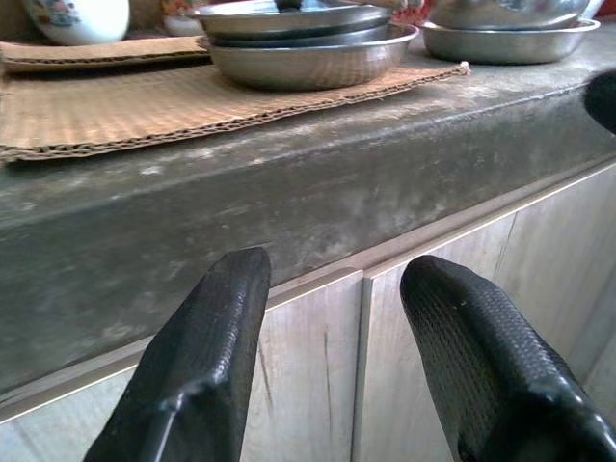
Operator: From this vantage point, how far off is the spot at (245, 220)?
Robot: The spot at (245, 220) sits about 0.186 m away.
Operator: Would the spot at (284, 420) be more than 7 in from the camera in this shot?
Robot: yes
